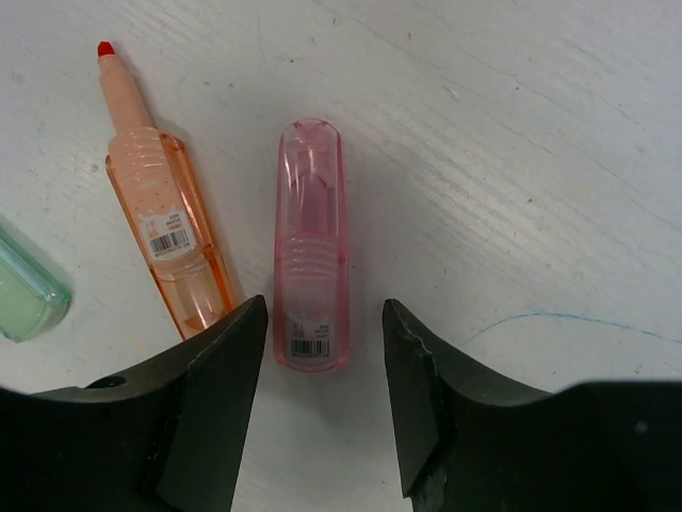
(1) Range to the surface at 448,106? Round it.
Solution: It's 14 centimeters away.
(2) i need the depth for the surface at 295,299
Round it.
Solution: Looks like 14 centimeters.
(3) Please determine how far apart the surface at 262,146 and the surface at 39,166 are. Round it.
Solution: About 8 centimeters.
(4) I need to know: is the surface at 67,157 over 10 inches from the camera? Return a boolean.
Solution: False
